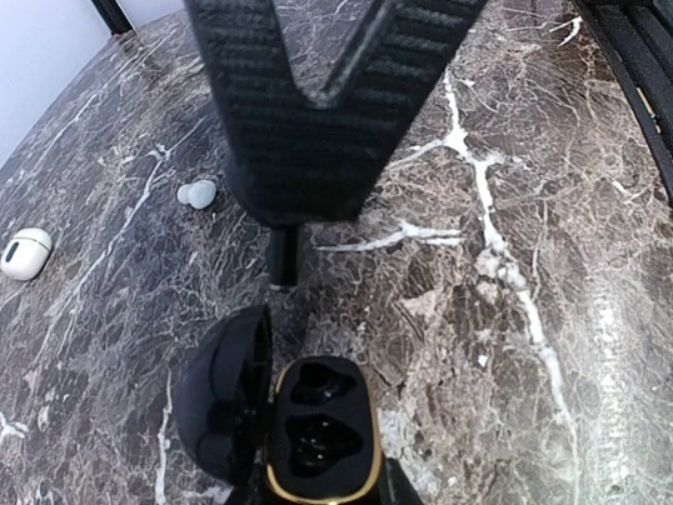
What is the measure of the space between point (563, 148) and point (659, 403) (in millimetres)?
138

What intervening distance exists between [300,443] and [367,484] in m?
0.017

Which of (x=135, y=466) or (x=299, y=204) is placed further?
(x=135, y=466)

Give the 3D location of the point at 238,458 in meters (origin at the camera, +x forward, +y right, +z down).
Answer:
(0.070, -0.017, 0.037)

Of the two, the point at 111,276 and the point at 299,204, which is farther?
the point at 111,276

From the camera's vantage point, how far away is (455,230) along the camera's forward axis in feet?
0.644

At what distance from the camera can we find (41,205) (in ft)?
1.142

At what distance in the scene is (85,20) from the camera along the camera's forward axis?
625 millimetres

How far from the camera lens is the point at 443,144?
231 mm

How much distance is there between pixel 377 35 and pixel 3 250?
43.3 cm

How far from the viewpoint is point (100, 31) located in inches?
26.09

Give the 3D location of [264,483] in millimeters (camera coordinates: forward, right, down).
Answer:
(69, -13, 42)

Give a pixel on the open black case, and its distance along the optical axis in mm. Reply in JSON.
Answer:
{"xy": [320, 440], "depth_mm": 81}

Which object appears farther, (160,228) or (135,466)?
(160,228)

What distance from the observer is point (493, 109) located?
23.7 centimetres

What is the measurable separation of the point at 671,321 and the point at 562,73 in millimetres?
178

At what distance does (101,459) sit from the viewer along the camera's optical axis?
175 mm

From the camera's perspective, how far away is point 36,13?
20.49 inches
